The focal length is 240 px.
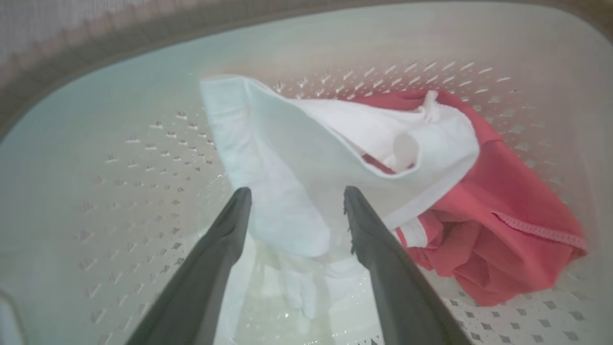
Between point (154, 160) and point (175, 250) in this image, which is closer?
point (154, 160)

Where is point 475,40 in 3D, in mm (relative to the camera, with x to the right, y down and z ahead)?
(84, -61, 110)

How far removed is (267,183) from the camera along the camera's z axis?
4.86 inches

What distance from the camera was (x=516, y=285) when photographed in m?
0.149

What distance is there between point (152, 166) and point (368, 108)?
5.00 inches

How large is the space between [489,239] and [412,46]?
136 mm

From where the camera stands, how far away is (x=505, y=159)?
0.152 m

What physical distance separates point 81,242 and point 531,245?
0.266 m

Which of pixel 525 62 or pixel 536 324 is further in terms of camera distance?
pixel 536 324

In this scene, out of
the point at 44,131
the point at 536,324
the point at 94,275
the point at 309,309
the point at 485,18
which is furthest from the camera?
the point at 309,309

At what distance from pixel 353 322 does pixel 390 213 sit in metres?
0.142

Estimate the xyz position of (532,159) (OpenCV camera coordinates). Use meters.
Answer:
(0.145, -0.003, 0.142)

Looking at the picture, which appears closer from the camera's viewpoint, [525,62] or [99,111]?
[99,111]

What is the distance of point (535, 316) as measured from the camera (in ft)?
0.491

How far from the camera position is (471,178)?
0.164 meters

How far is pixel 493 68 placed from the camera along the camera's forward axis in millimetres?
124

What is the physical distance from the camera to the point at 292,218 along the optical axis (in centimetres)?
12.8

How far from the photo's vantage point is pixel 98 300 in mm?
122

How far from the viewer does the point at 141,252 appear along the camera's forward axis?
0.161 m

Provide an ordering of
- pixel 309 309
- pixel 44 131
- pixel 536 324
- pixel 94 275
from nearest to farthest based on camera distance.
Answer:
pixel 44 131 < pixel 94 275 < pixel 536 324 < pixel 309 309

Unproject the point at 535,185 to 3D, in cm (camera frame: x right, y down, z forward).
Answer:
(15.0, 1.3, 14.4)

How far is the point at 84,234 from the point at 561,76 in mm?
256

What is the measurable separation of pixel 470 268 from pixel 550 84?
12.9cm
